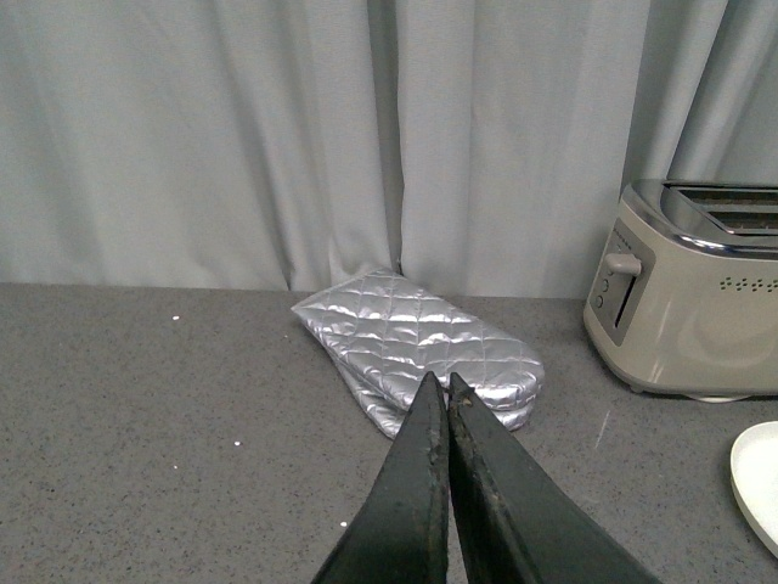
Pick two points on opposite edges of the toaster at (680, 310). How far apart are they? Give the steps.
Physical span ~ 22.4 cm
Edges: (680, 183), (680, 393)
Span in the image = 393 - 183 = 210 px
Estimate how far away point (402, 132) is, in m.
0.53
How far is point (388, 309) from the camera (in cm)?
57.5
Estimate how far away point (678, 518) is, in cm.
39.5
